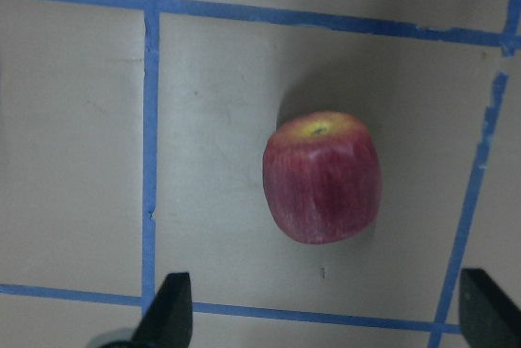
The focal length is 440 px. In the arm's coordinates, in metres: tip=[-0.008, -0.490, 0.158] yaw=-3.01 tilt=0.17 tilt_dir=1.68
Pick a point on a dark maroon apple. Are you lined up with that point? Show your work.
Dark maroon apple: at (320, 160)
Where the gripper would land: (311, 176)
Gap right in the image ≈ 0.005 m
Gap up in the image ≈ 0.009 m
Image right, in the arm's axes = (cos(yaw), sin(yaw)) = (cos(-3.01), sin(-3.01)) = (-0.991, -0.131)
Image up, in the arm's axes = (-sin(yaw), cos(yaw)) = (0.131, -0.991)
Move = gap right × image right + gap up × image up = 0.005 × (-0.991, -0.131) + 0.009 × (0.131, -0.991) = (-0.004, -0.010) m
New position = tip + move = (-0.008, -0.490) + (-0.004, -0.010) = (-0.012, -0.500) m
Length of the move = √((-0.004)² + (-0.010)²) = 0.011 m
Lined up (within 0.02 m)? 0.011 < 0.02, so yes
